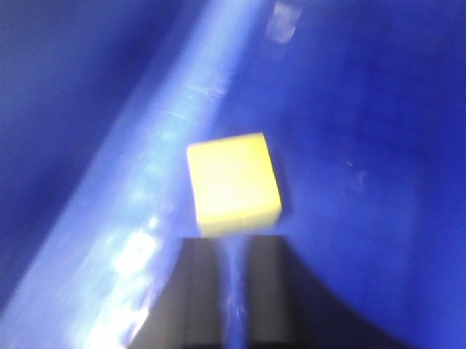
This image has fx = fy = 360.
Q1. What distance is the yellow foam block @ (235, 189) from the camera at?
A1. 26.2 cm

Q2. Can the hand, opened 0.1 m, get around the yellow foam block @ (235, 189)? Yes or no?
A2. Yes

